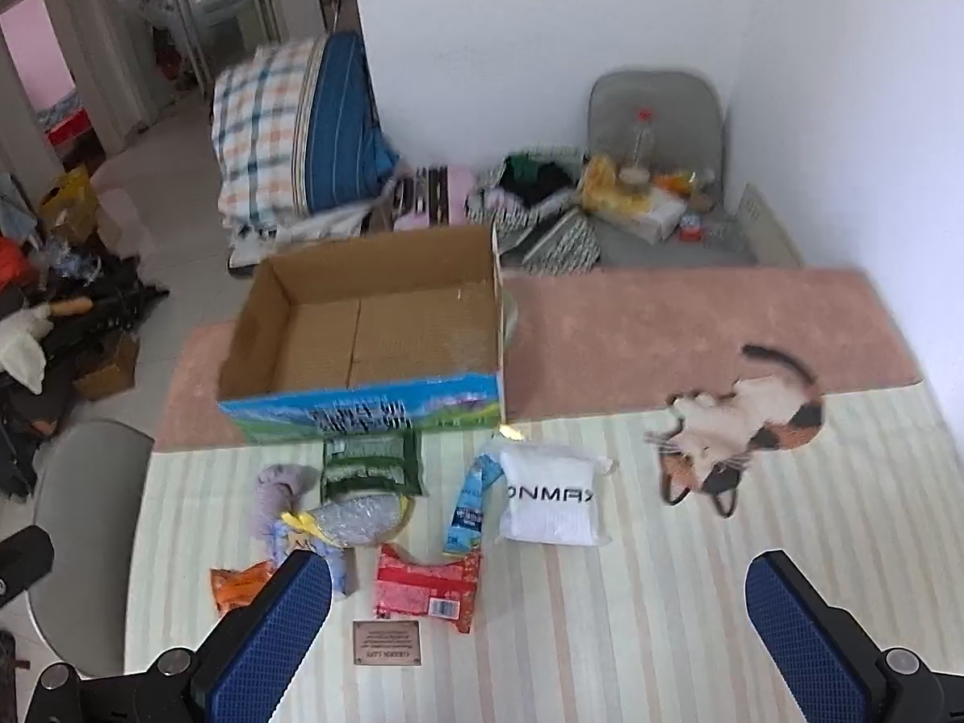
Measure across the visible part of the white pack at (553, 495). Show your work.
Actual size ~ 10.3 cm
Edge pixels: (551, 543), (556, 445)
Apparent size = sqrt((556 - 551)**2 + (543 - 445)**2) = 98 px
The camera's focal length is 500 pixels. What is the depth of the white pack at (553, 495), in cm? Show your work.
Distance from the camera = focal length * actual size / apparent size = 500 * 10.3 / 98 = 52.6 cm
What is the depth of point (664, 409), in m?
0.616
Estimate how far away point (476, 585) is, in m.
0.499
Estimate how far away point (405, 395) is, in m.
0.516
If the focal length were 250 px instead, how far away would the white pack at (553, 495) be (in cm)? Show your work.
Distance from the camera = focal length * actual size / apparent size = 250 * 10.3 / 98 = 26.3 cm
